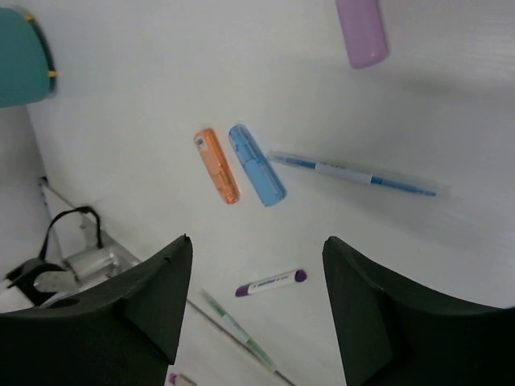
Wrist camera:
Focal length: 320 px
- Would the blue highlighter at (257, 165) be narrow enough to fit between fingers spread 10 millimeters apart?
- No.
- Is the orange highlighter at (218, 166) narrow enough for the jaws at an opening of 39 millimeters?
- Yes.
